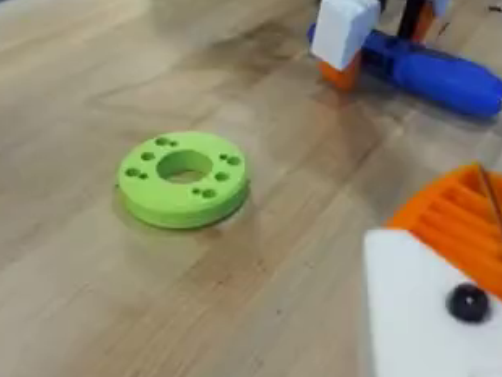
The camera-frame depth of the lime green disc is 43 cm.
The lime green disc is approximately 8 cm in width.
